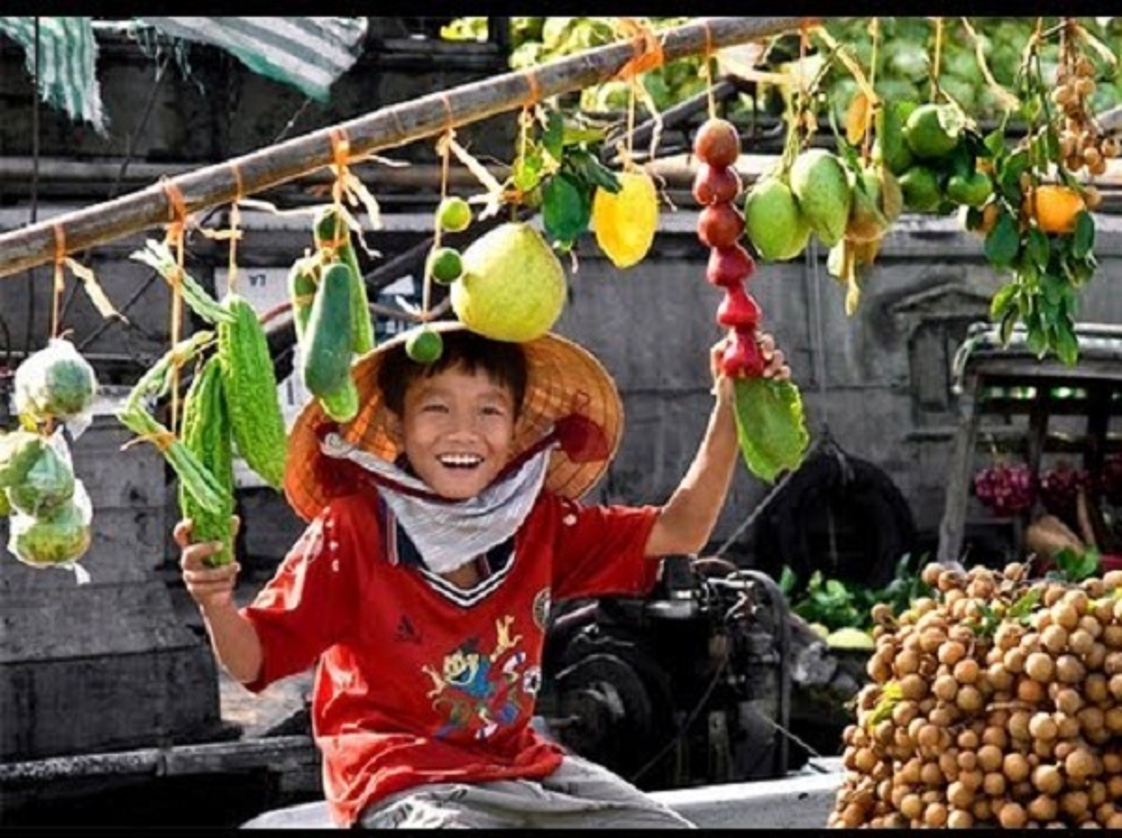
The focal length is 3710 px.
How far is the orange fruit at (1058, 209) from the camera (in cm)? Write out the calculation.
Edge pixels: (1030, 208), (1086, 208)
True size ≈ 10.5 cm
Size in the image = 1086 - 1030 = 56 px
Depth = focal length · true size / size in the image = 3710 · 10.5 / 56 = 695.6 cm
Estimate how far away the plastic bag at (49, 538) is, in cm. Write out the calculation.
Edge pixels: (78, 479), (78, 584)
True size ≈ 17.8 cm
Size in the image = 584 - 479 = 105 px
Depth = focal length · true size / size in the image = 3710 · 17.8 / 105 = 628.9 cm
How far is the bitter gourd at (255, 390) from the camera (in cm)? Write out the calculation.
Edge pixels: (234, 294), (267, 484)
True size ≈ 32.0 cm
Size in the image = √((267 - 234)² + (484 - 294)²) = 193 px
Depth = focal length · true size / size in the image = 3710 · 32.0 / 193 = 615.1 cm
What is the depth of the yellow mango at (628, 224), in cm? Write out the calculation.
Edge pixels: (624, 170), (624, 269)
True size ≈ 17.8 cm
Size in the image = 269 - 170 = 99 px
Depth = focal length · true size / size in the image = 3710 · 17.8 / 99 = 667.1 cm
